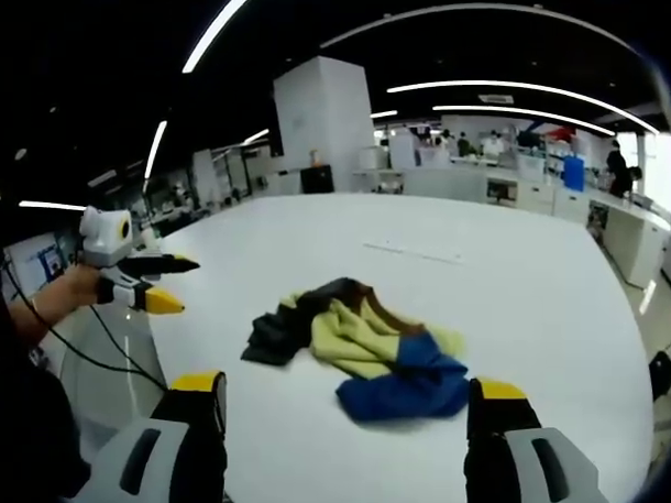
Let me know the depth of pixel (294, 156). Somewhere near 347 cm.
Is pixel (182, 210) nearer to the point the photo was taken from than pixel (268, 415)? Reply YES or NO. NO
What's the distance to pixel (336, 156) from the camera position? About 308 cm from the camera.
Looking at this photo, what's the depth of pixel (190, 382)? 8 cm.
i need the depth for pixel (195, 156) I'd say 453 cm.
